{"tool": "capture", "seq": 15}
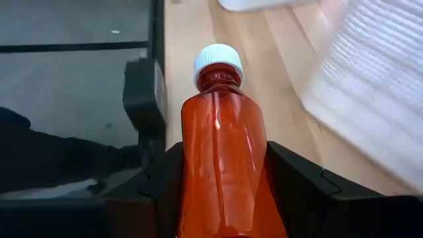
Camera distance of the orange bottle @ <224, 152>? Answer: 0.085 metres
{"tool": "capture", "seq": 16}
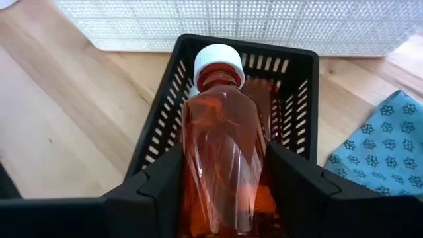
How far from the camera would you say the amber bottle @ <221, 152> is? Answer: 0.084 metres
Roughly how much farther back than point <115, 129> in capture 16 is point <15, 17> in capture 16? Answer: 0.073 metres
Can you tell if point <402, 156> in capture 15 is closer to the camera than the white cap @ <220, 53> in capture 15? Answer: No
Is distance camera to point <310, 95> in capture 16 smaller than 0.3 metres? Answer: Yes
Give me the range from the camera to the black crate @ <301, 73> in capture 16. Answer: 0.171 metres
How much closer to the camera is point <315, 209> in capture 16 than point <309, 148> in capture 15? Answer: 0.133 metres
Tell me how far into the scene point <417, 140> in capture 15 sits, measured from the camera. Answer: 0.151 metres
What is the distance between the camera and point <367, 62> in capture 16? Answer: 0.222 metres
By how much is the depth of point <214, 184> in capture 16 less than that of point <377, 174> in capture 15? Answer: 0.115 metres
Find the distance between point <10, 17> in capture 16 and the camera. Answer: 0.281 metres
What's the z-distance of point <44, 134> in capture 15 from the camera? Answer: 0.198 metres
